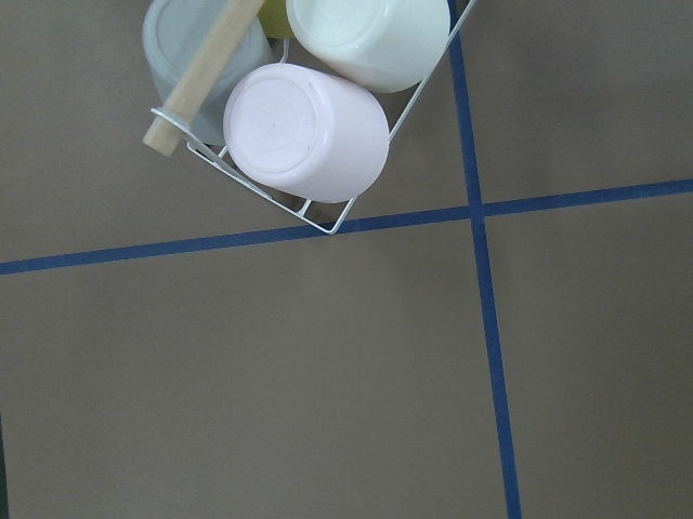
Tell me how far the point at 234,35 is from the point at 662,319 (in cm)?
34.9

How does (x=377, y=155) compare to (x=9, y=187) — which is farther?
(x=9, y=187)

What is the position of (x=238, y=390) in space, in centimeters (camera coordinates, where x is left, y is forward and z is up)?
(8.5, 39.5, -10.1)

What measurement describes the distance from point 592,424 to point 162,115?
0.35m

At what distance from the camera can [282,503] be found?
0.39 metres

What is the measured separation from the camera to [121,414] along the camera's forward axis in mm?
403

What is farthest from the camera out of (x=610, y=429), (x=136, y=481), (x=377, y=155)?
(x=136, y=481)

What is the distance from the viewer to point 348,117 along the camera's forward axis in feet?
0.81

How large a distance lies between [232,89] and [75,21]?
0.27m

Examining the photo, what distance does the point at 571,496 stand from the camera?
1.220 feet

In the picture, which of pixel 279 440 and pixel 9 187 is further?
pixel 9 187

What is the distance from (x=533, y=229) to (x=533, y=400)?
0.13 m

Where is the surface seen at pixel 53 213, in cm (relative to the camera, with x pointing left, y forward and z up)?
(24.1, 41.3, 4.0)

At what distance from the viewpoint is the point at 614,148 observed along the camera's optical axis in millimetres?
377

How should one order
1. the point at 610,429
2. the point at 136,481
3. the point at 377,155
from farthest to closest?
the point at 136,481, the point at 610,429, the point at 377,155

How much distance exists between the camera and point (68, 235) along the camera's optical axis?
16.20 inches

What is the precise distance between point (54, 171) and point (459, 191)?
32.9 cm

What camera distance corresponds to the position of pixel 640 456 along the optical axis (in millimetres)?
369

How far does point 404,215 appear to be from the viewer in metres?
0.39

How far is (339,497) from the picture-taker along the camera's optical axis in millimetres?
386

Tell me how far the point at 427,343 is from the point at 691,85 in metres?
0.28

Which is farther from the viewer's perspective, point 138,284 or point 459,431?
point 138,284

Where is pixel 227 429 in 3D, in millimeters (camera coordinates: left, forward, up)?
(93, 395, -131)
